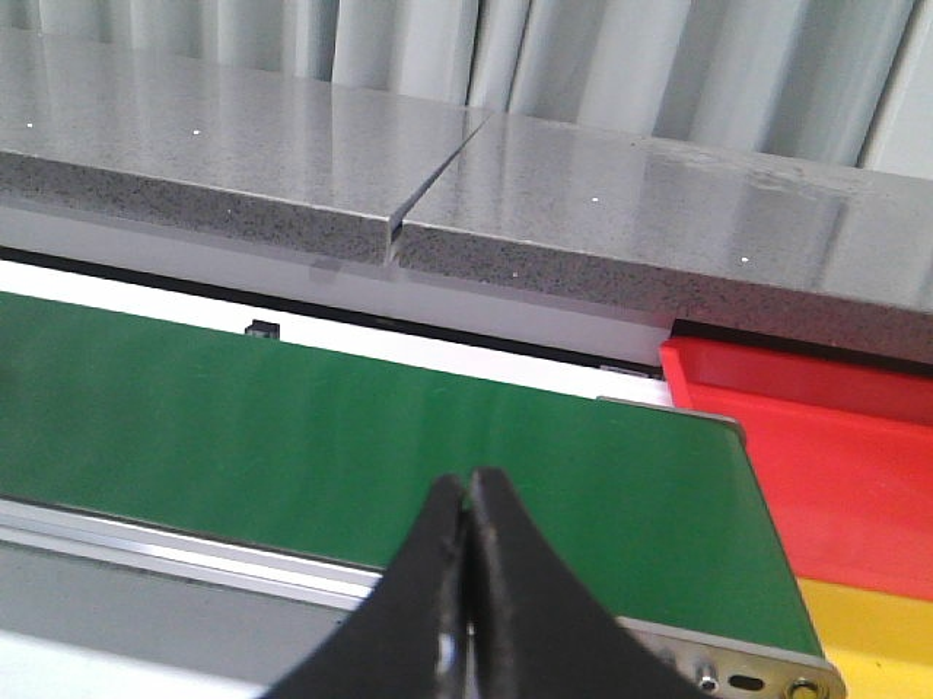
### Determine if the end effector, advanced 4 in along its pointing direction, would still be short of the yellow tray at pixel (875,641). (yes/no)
yes

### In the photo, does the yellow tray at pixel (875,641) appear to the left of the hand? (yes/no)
no

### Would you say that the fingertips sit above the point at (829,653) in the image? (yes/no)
yes

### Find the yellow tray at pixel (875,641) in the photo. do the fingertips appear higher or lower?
higher

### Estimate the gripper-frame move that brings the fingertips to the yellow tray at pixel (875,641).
7.4 in to the right, then 7.2 in down, then 6.6 in forward

